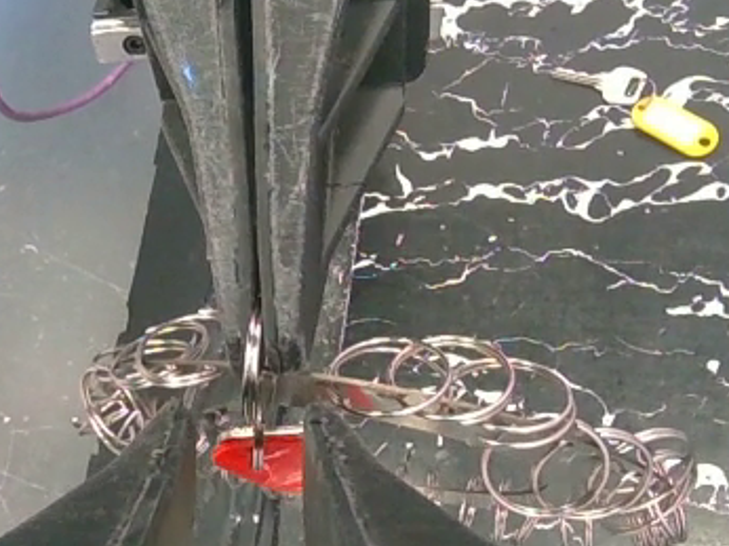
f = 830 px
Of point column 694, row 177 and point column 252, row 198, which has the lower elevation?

point column 694, row 177

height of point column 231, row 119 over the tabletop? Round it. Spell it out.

fourteen inches

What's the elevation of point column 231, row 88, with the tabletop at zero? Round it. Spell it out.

fourteen inches

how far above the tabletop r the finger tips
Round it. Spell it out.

twelve inches

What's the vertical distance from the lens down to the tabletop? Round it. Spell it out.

eighteen inches

